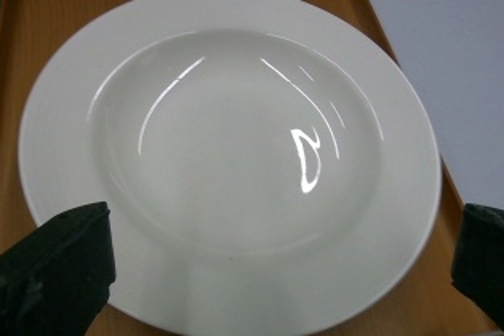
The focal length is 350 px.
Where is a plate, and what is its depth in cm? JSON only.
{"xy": [226, 117], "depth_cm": 21.9}
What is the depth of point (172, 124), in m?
0.21
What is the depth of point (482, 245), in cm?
7.8
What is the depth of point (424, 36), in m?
0.30
